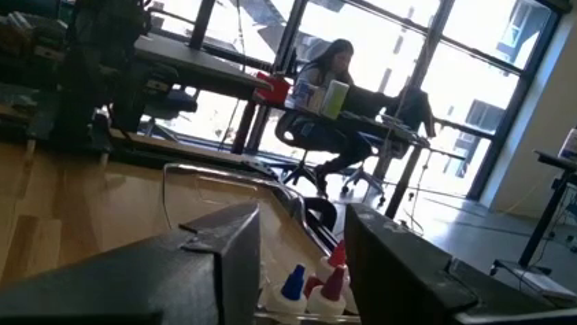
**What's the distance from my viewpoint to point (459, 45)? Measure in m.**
Point (459, 45) sits about 4.29 metres away.

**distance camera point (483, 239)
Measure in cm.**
Its depth is about 403 centimetres.

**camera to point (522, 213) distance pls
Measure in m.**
Close to 4.88 metres.

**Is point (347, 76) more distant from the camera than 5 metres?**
no

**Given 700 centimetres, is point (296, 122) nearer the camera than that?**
yes

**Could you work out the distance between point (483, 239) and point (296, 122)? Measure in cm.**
210 centimetres

